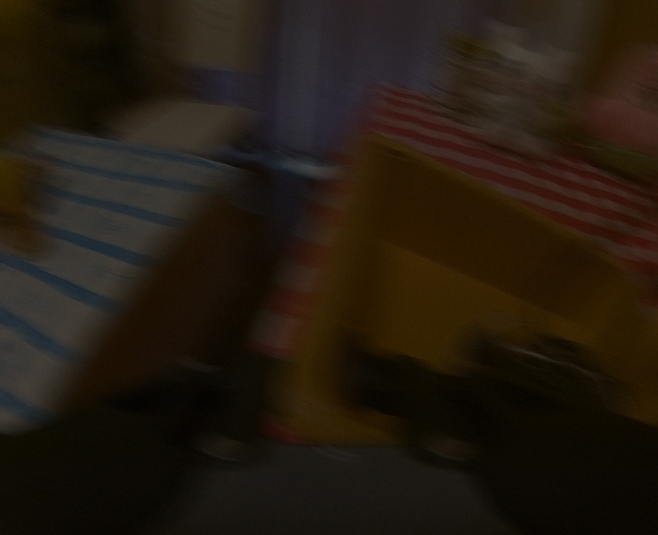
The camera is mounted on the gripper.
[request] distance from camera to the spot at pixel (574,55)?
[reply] about 54.4 cm
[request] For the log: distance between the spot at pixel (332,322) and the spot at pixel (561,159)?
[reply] about 59.9 cm
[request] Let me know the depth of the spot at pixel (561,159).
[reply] about 53.9 cm
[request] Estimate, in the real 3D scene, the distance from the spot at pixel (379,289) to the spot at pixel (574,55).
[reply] about 68.0 cm
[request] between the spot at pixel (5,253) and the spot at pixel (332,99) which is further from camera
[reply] the spot at pixel (332,99)
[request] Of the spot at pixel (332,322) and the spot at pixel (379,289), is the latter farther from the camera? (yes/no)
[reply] yes
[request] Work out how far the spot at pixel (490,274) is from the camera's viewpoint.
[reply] about 27.1 cm
